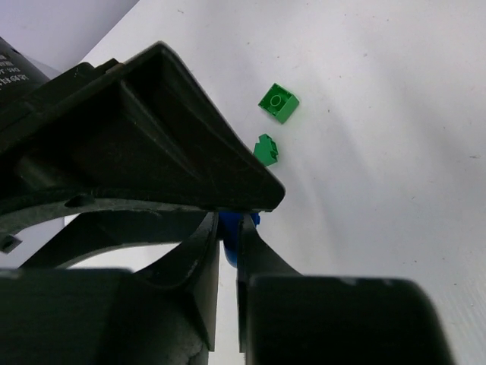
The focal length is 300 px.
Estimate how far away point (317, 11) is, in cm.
35.4
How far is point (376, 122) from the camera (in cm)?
29.0
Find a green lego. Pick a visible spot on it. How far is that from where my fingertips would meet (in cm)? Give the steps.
Where the fingertips would meet: pixel (230, 219), depth ≈ 14.9 cm
Green lego: pixel (279, 102), depth ≈ 33.1 cm
Ahead = object depth - fingertip depth = 33.1 - 14.9 = 18.2 cm
Right of the fingertips ≈ 4.7 cm
Down from the fingertips ≈ -10.9 cm
Distance = √(ahead² + right² + down²) = √(18.2² + 4.7² + (-10.9)²) = 21.7 cm
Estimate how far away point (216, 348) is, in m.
0.329
